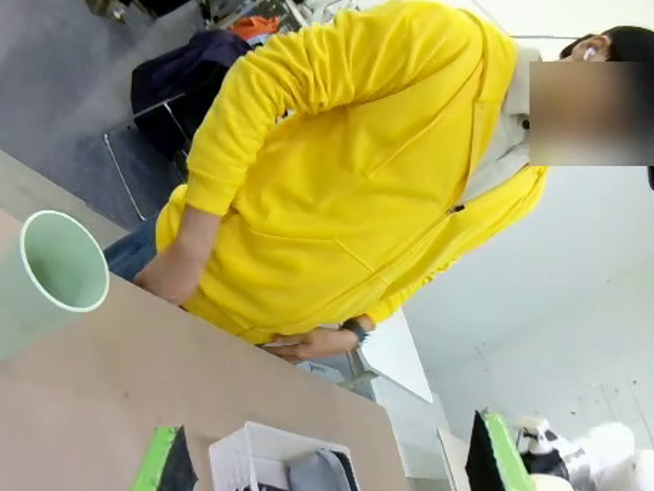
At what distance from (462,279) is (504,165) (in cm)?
281.2

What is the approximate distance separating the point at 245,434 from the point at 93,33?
296.2 cm

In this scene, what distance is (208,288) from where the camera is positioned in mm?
831

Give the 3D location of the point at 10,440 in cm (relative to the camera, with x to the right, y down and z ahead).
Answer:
(-29.1, 17.4, 38.9)

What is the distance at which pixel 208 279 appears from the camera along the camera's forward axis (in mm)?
827

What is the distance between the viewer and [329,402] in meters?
1.028

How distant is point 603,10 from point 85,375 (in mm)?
3936

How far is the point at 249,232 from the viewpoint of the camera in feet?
2.549

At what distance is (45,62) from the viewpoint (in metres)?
2.211

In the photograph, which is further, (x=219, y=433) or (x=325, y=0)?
(x=325, y=0)

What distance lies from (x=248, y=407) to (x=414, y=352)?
1226 mm

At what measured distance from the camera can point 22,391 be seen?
42.9cm

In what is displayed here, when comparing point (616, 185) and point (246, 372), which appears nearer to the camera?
point (246, 372)

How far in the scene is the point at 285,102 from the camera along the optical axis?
0.693m

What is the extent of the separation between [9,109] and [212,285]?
1.673m

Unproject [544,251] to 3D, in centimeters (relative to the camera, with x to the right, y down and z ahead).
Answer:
(149.6, 1.8, 334.7)

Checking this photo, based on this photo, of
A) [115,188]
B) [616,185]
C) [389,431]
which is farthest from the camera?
[616,185]

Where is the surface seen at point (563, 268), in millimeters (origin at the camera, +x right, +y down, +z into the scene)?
(1685, 137, 3427)

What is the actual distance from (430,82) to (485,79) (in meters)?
0.087

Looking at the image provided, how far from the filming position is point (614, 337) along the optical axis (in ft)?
10.845

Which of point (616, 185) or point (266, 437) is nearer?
point (266, 437)

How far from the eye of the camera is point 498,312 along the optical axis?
3.665 metres

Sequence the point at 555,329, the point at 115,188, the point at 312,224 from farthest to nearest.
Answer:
the point at 555,329, the point at 115,188, the point at 312,224
